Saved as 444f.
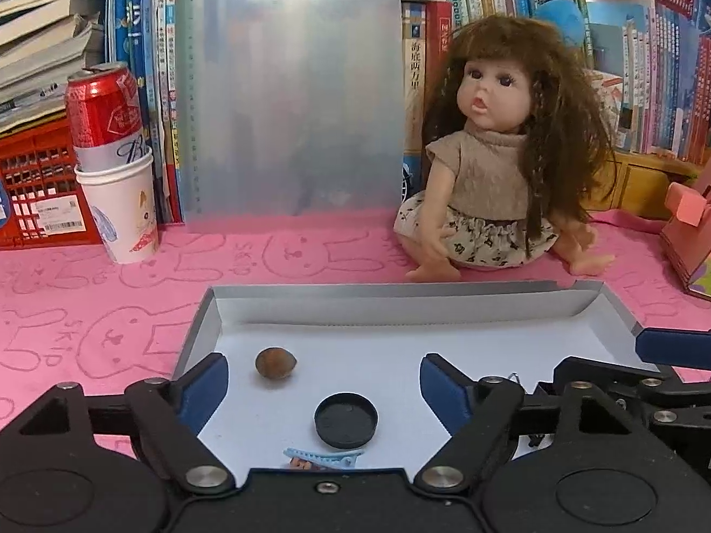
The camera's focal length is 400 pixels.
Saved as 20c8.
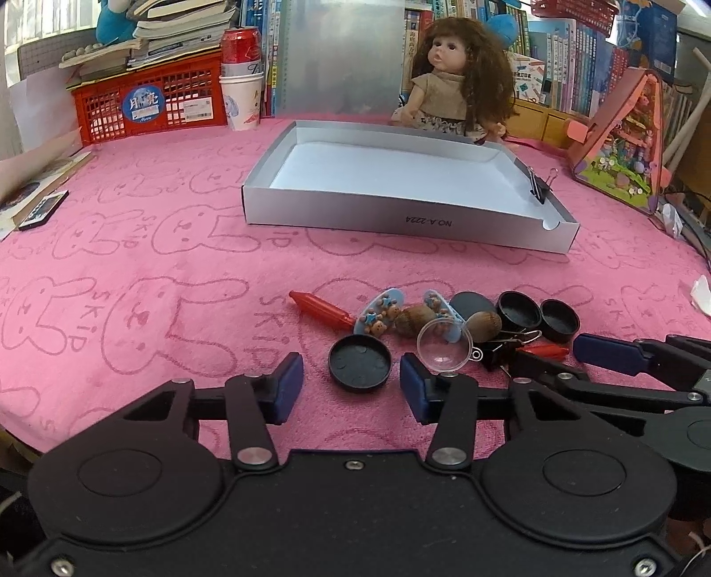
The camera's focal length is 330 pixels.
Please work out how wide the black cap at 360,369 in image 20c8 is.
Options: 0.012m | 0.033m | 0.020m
0.033m
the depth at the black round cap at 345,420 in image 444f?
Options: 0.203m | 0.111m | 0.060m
0.203m
